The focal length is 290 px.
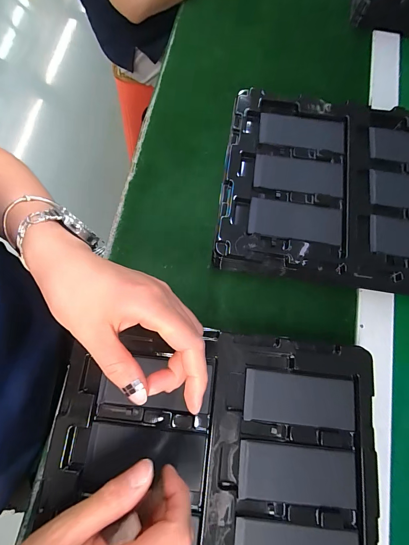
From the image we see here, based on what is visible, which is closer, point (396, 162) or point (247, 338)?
point (247, 338)

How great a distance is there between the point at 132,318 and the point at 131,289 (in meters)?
0.02

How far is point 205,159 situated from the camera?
0.38m

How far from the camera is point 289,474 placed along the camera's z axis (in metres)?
0.24

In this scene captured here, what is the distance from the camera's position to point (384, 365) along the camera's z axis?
31.2 centimetres

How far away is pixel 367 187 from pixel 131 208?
0.28 meters

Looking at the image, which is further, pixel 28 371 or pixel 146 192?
pixel 146 192

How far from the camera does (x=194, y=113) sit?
0.40 m

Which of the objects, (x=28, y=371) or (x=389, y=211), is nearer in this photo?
(x=28, y=371)

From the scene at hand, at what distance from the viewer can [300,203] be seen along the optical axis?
0.32 metres

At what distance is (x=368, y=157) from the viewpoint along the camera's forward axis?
0.33 meters

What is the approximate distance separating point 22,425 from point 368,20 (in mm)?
670

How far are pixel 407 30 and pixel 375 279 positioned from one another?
404 mm

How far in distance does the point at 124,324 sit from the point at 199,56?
42.4 centimetres

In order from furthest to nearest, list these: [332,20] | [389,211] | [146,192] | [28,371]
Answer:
[332,20] → [146,192] → [389,211] → [28,371]

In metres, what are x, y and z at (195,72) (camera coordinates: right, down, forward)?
(-0.012, -0.290, 0.417)

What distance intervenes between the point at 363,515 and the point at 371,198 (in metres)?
0.30

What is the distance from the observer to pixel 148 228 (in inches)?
13.80

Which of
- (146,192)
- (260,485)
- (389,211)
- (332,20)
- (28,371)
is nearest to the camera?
(260,485)

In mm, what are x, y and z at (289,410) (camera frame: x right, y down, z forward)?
(77, 124, 258)

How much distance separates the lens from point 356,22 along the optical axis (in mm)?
430

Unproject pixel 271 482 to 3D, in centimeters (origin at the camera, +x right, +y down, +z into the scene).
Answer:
(5.7, 17.8, 24.3)

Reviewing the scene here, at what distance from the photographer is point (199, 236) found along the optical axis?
34.7 centimetres
